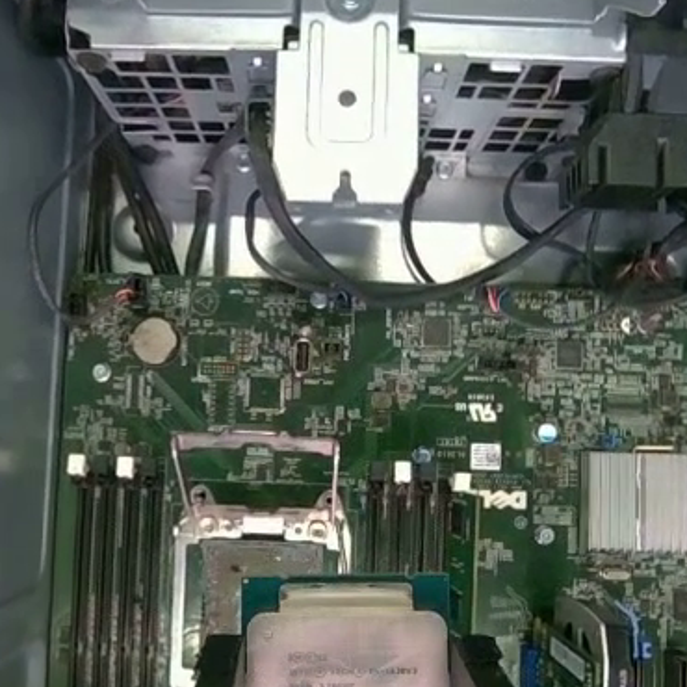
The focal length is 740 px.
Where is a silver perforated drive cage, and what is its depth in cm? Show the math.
Pixel: (461, 39)
Edge pixels: (78, 64), (611, 64)
Apparent size = 611 - 78 = 533 px
Actual size ~ 18.7 cm
Depth = focal length * actual size / apparent size = 740 * 18.7 / 533 = 26.0 cm
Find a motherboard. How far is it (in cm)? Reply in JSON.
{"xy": [552, 457], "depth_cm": 31.5}
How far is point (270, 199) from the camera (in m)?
0.26
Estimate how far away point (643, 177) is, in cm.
25.0
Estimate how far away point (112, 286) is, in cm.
32.6
